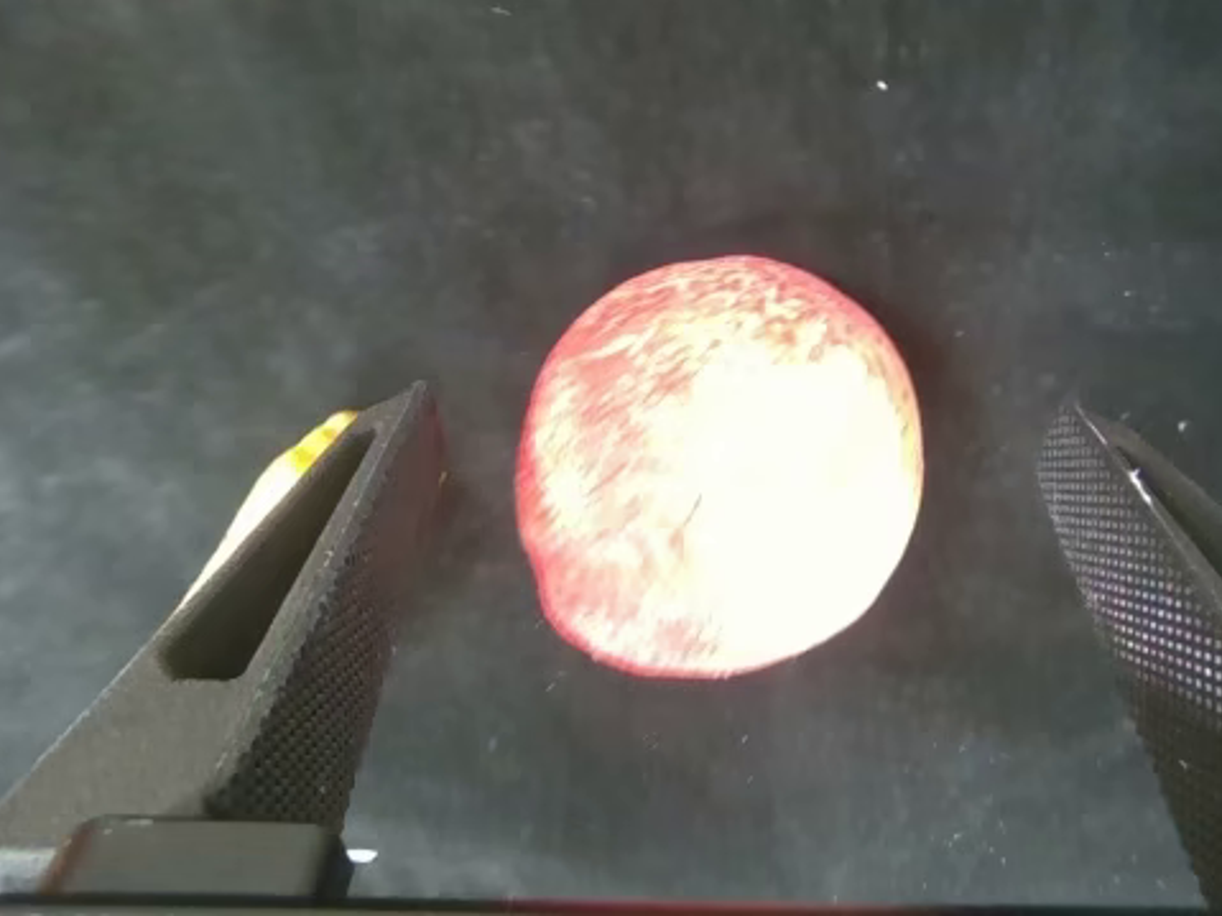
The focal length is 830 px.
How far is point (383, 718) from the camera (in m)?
0.22
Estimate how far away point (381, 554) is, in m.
0.10
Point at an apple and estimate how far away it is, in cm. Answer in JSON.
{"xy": [720, 468], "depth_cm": 11.7}
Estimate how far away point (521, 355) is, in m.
0.17
